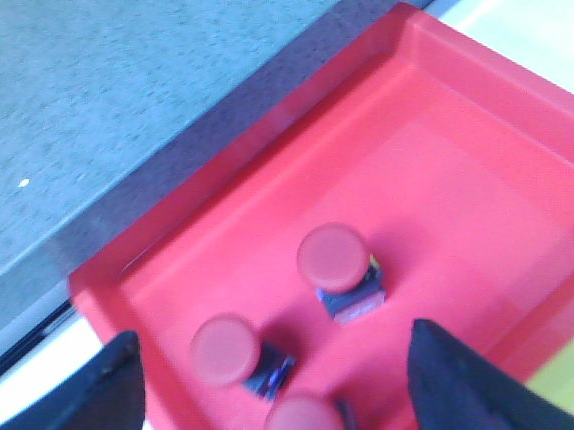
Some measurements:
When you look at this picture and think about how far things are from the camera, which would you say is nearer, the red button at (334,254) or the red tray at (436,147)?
red button
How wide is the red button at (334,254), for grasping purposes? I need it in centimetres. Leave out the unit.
3.7
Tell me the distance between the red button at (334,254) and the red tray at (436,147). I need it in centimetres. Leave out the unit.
14.1
